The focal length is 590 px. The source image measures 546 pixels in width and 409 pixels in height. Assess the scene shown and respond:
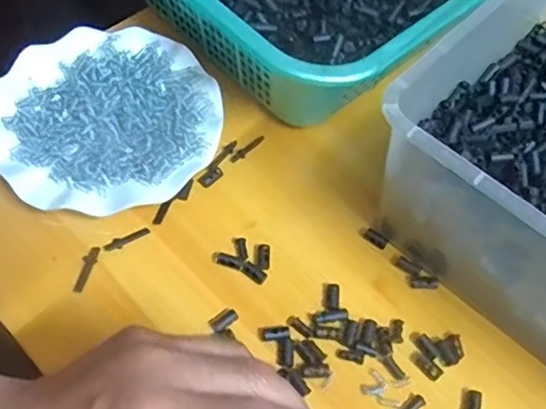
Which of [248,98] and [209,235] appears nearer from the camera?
[209,235]

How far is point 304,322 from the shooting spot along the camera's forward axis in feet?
1.373

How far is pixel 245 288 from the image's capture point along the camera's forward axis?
1.399 ft

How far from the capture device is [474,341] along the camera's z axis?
16.63 inches

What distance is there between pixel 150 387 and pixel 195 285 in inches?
7.50

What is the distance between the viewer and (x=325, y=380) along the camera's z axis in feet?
1.303

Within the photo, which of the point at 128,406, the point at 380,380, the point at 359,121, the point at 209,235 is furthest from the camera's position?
the point at 359,121

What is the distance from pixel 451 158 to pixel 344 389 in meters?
0.172

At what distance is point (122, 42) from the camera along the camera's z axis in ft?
1.674

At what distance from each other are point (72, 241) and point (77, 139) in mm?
86

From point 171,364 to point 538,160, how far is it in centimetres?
35.5

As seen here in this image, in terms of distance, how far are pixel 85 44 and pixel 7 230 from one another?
18.2cm

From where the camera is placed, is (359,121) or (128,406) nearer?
(128,406)

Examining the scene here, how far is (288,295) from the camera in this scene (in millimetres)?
429

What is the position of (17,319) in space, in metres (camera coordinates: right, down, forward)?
(-0.175, 0.079, 0.394)

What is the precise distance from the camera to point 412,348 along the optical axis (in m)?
0.417

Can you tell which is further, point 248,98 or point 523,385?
point 248,98

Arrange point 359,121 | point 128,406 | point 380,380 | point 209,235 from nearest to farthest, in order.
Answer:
point 128,406 → point 380,380 → point 209,235 → point 359,121

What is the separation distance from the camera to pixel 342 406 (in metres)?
0.391

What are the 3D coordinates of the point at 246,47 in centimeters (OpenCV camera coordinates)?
(-2.1, -12.5, 46.8)

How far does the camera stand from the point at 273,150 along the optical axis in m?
0.497

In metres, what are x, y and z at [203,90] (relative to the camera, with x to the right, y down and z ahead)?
(-0.058, -0.095, 0.490)
